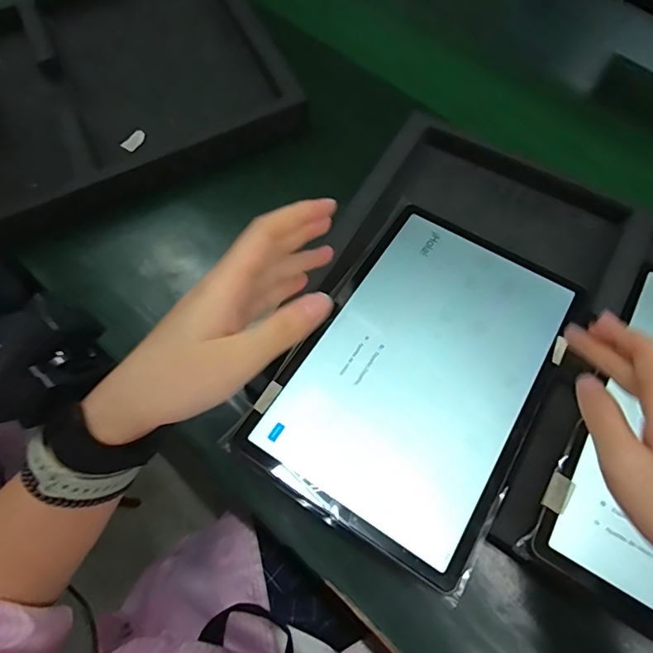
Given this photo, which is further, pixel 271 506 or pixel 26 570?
pixel 271 506

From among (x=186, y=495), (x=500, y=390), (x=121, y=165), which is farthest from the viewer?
(x=186, y=495)

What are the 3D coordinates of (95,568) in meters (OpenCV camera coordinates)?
(-0.475, 0.497, 0.952)

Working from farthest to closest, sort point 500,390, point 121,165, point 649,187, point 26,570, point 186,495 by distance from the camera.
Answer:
point 186,495 → point 649,187 → point 121,165 → point 500,390 → point 26,570

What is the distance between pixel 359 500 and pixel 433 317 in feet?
0.482

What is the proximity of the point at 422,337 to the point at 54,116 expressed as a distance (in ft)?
1.356

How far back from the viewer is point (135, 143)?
46.2 centimetres

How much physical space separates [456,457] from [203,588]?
0.302 meters

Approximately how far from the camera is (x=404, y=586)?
0.317 meters

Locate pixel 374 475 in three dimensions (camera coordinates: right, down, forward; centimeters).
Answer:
(3.2, 9.9, 30.8)

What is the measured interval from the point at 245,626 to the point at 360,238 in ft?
1.197

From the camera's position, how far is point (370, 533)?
28.7cm

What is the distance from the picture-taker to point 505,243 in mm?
392

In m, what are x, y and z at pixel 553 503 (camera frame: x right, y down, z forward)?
(0.146, 0.114, 0.297)

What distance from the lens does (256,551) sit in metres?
0.474

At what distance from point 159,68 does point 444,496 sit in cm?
49.0

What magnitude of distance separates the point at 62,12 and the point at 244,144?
278 millimetres

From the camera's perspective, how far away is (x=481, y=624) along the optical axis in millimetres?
307

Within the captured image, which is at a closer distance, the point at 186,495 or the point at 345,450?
the point at 345,450

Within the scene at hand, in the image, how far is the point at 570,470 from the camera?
30.6 cm

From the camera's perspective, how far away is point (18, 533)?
267mm

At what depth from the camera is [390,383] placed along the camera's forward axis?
0.335 m

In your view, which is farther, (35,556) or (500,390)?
(500,390)
